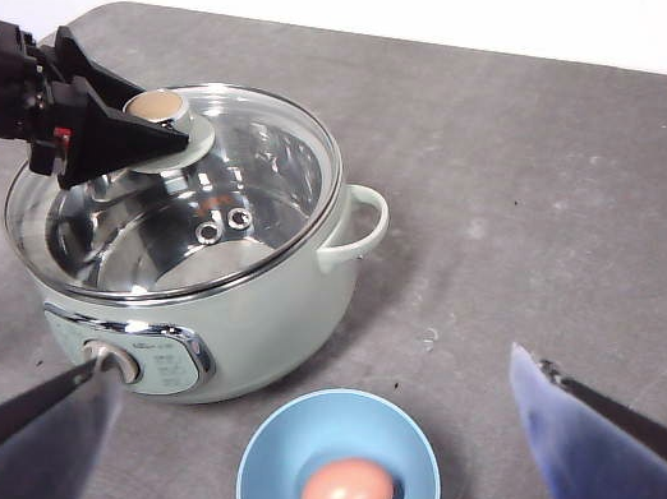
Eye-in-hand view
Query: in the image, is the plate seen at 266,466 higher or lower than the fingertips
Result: lower
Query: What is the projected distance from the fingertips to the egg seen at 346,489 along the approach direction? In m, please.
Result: 0.165 m
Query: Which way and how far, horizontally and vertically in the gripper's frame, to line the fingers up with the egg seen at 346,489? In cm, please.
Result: right: 1.7 cm; down: 18.9 cm
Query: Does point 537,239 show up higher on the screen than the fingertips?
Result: yes
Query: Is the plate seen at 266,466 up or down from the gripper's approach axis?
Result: down
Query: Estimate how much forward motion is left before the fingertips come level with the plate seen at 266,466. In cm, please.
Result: 18.1 cm
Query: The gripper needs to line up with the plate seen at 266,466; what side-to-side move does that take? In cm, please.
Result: left: 3.4 cm
